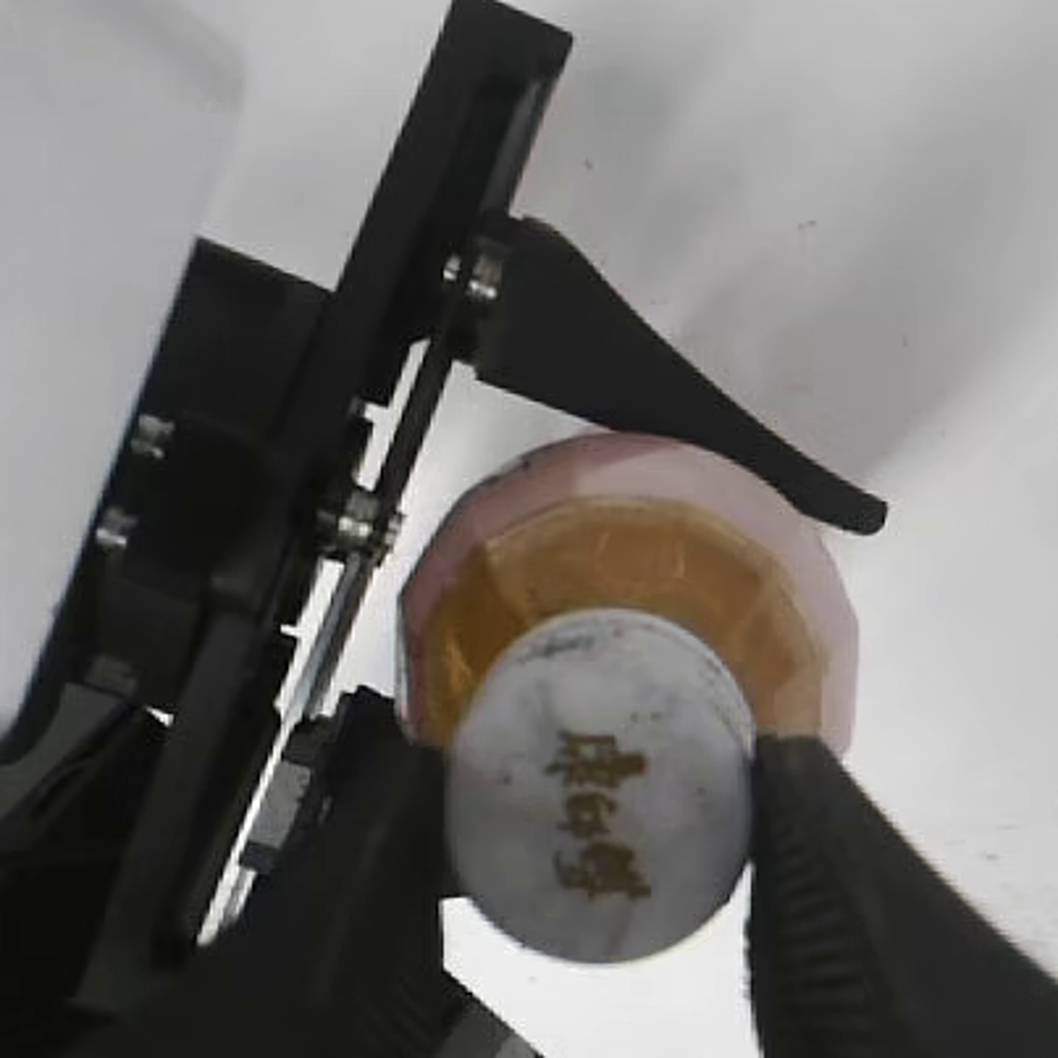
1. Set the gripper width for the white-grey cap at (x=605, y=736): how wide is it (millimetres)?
27 millimetres
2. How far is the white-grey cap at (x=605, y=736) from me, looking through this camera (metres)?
0.111 metres
